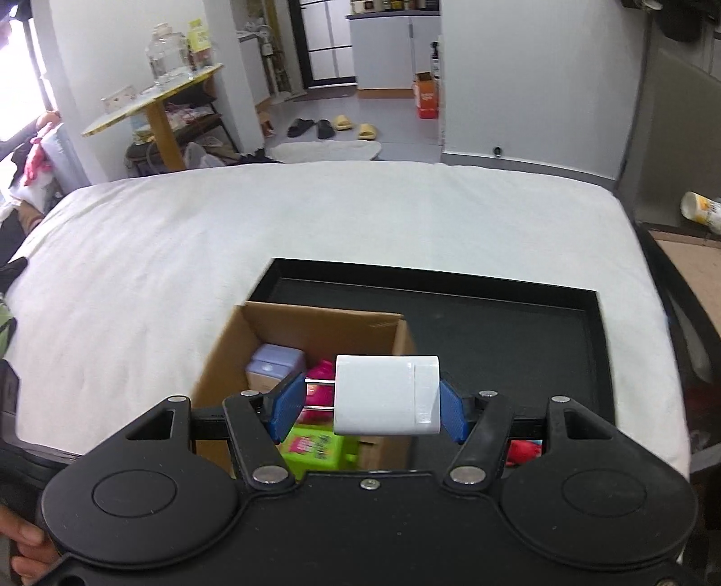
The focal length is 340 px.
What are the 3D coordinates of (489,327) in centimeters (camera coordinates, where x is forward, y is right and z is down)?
(35.4, 13.1, 3.2)

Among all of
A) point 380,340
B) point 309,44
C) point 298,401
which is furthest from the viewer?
point 309,44

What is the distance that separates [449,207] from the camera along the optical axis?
1.721 feet

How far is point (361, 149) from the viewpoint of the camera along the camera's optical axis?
169.6cm

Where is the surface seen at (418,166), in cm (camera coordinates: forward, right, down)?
(62.5, 9.6, -26.1)

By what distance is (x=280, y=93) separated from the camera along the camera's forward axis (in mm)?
2861

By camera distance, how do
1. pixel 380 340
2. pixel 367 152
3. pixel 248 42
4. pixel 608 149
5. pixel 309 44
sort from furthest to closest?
pixel 309 44 → pixel 248 42 → pixel 367 152 → pixel 608 149 → pixel 380 340

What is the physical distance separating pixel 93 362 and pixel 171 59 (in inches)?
34.03

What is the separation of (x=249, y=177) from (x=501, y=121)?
4.020 ft

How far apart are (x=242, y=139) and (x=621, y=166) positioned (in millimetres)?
2041

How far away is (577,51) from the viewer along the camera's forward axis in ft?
3.034

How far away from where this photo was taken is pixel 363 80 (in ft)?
7.818

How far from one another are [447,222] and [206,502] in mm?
499

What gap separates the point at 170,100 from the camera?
1.305 metres

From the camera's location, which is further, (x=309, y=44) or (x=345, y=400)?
(x=309, y=44)

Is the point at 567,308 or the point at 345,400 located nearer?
the point at 345,400

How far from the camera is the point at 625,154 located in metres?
1.144

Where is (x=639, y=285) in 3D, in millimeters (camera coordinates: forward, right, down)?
(364, 380, -18)

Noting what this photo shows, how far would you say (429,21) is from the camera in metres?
1.837

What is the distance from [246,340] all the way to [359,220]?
301 mm

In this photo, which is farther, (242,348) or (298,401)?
(242,348)

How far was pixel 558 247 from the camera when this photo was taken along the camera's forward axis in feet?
1.424

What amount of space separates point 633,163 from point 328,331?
62.79 inches
